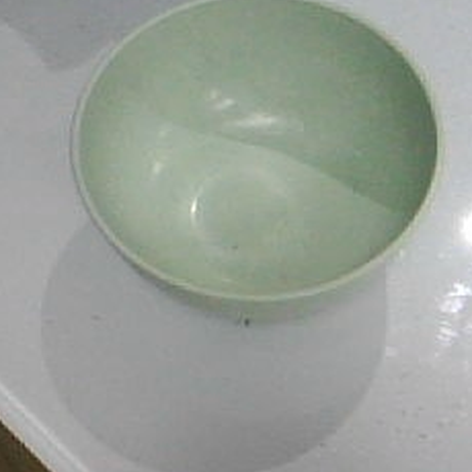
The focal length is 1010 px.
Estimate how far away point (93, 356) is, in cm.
39.9
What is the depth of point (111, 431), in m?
0.39
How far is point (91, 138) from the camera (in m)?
0.37
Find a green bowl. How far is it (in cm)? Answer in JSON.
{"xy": [257, 132], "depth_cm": 43.5}
